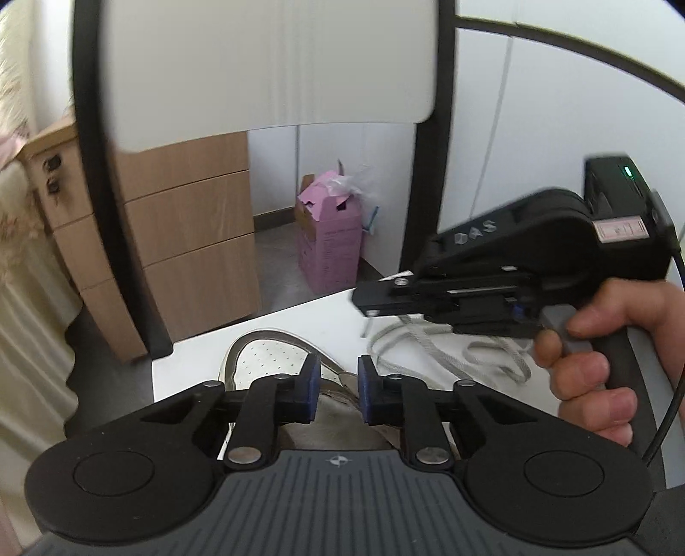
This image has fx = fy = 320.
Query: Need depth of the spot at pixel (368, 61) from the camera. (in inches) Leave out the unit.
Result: 9.0
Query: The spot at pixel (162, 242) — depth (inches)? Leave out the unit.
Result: 21.6
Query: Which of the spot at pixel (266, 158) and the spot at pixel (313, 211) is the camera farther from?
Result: spot at pixel (266, 158)
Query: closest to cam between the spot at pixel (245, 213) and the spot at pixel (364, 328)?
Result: spot at pixel (364, 328)
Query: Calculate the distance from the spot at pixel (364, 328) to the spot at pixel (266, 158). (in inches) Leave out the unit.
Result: 35.9
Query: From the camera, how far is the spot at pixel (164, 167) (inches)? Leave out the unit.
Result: 18.5
